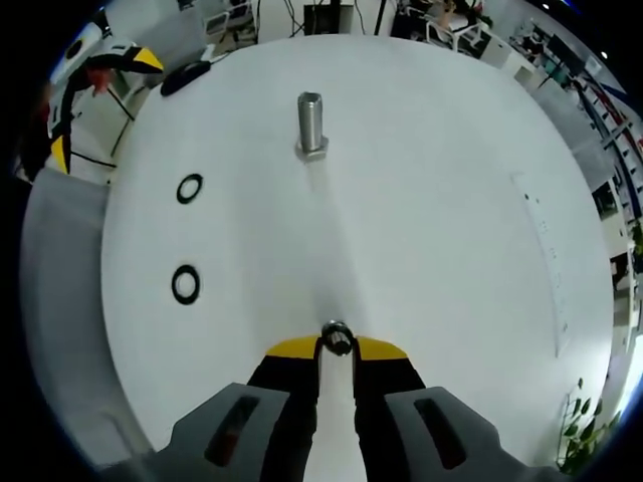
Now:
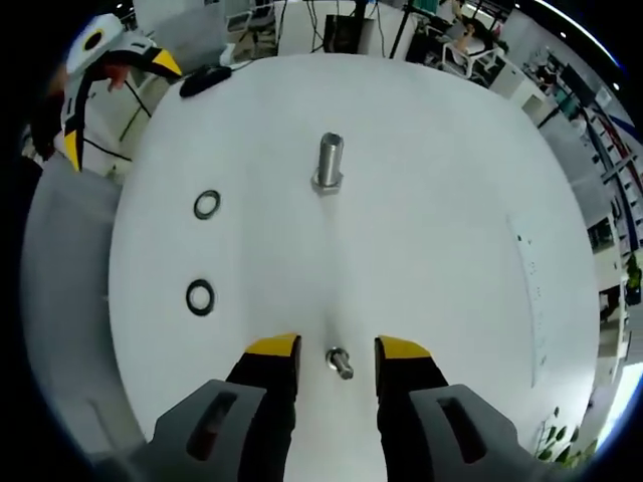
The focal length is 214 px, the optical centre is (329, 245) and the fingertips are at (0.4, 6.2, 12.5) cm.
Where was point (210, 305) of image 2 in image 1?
[196, 292]
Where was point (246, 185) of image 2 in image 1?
[228, 163]
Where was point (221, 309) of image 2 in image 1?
[208, 296]
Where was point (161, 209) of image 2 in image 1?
[146, 201]
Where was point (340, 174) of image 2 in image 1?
[324, 137]
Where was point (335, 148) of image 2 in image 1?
[313, 105]
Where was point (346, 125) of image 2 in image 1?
[330, 95]
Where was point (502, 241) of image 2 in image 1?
[508, 203]
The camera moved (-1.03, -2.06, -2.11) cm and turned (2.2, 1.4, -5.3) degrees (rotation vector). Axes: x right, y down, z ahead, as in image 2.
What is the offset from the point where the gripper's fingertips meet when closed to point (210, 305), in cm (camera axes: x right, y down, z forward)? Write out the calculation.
Same point in image 1: (196, 292)
Lens distortion: too large to triangulate
Depth by eye ≈ 17.0 cm
Right of the camera ≈ -11.0 cm
Down from the camera ≈ 5.5 cm
From the fingertips = (right, down, depth) − fingertips = (-11.0, 5.5, 17.0) − (0.4, 6.2, 12.5) = (-11.4, -0.7, 4.5) cm
Between the fingers? no
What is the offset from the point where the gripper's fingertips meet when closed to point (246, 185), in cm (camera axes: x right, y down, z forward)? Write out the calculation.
Same point in image 1: (228, 163)
Lens distortion: too large to triangulate
Depth by eye ≈ 21.0 cm
Right of the camera ≈ -8.9 cm
Down from the camera ≈ -6.5 cm
From the fingertips = (right, down, depth) − fingertips = (-8.9, -6.5, 21.0) − (0.4, 6.2, 12.5) = (-9.3, -12.7, 8.5) cm
Between the fingers? no
